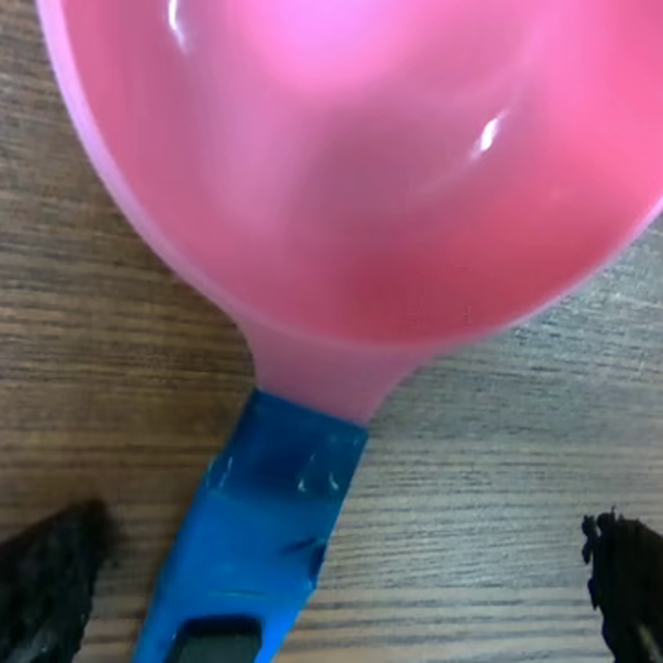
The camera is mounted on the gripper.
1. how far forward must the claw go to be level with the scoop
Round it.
Roughly 2 centimetres ahead of the tips.
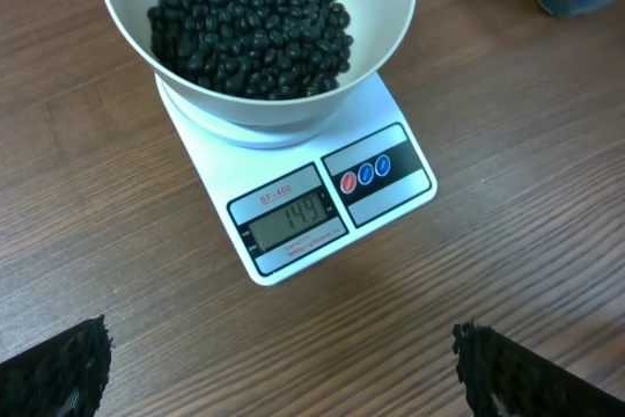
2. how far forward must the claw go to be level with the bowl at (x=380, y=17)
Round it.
Roughly 19 centimetres ahead of the tips.
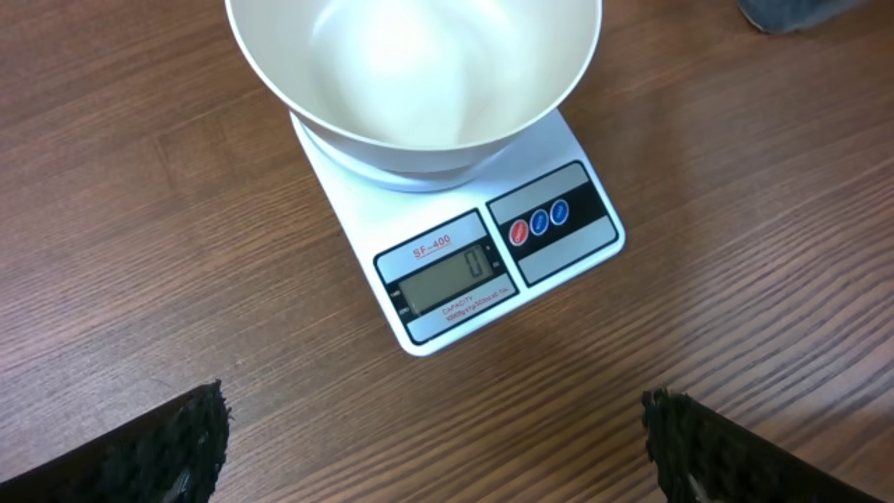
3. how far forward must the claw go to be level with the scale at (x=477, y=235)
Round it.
Roughly 17 centimetres ahead of the tips.
